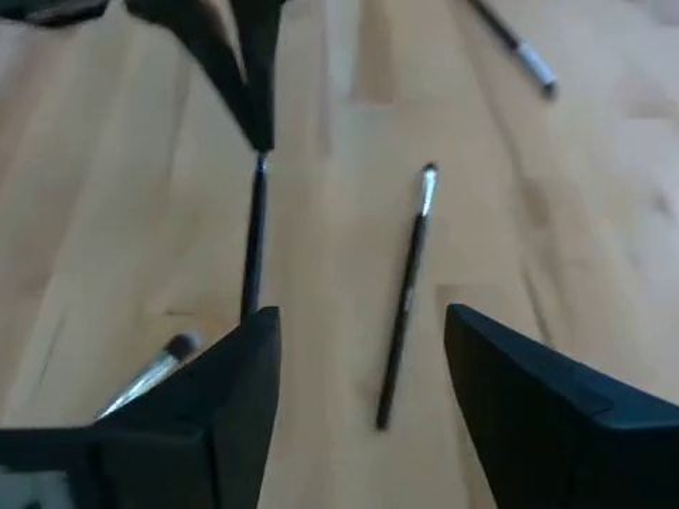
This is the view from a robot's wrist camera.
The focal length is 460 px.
Prompt: how far forward must the claw go to be level with the thin dark handle at (418, 241)
A rough figure will do.
Response: around 115 millimetres

Prompt: In which direction and by how much should the end effector translate sideways to align with the thin dark handle at (418, 241)? A rough figure will do.
Response: right by 33 millimetres

Prompt: How far does the thin brush shaft at (260, 178) sit from the gripper fingertips? A rough figure will do.
Response: around 158 millimetres

